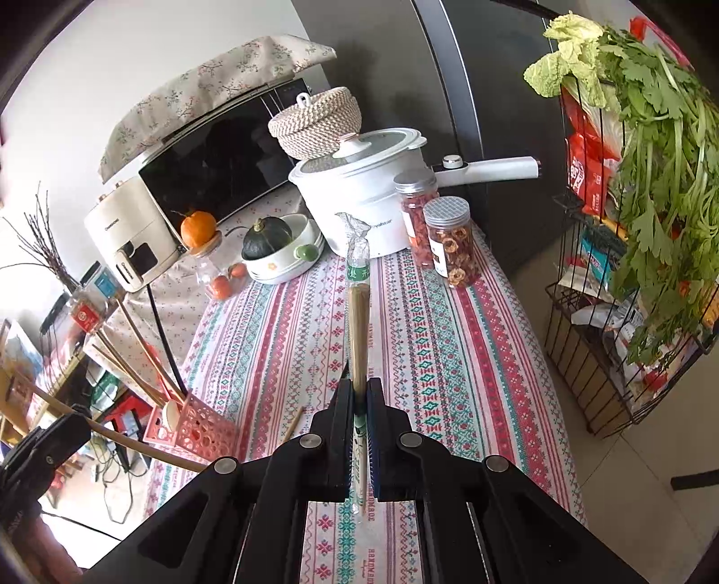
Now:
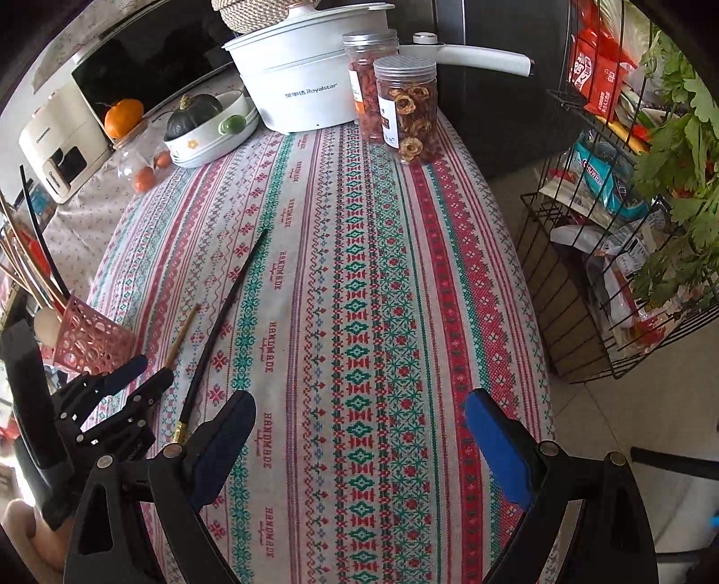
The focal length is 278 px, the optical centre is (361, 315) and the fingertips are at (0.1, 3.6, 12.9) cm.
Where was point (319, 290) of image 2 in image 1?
[403, 396]
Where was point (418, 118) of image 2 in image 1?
[460, 253]
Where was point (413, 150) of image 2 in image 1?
[458, 277]
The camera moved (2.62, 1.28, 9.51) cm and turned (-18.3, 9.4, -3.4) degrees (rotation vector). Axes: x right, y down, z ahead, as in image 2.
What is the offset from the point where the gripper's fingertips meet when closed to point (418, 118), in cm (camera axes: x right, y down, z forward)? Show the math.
In image 1: (460, 253)
Lens distortion: too large to triangulate
Depth ~ 21.0 cm
Right of the camera ~ 5.4 cm
Down from the camera ~ -18.7 cm
Offset = (right, down, depth) - fingertips = (5.4, -18.7, 21.0) - (0.1, 3.6, 12.9) = (5.3, -22.3, 8.1) cm
If I closed now, would that point be between the fingertips? no
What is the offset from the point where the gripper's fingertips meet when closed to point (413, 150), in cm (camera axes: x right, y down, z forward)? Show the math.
In image 1: (458, 277)
Lens distortion: too large to triangulate
Depth ~ 24.8 cm
Right of the camera ~ 5.4 cm
Down from the camera ~ -17.2 cm
Offset = (right, down, depth) - fingertips = (5.4, -17.2, 24.8) - (0.1, 3.6, 12.9) = (5.3, -20.8, 11.9) cm
If I closed now, would that point be between the fingertips? no
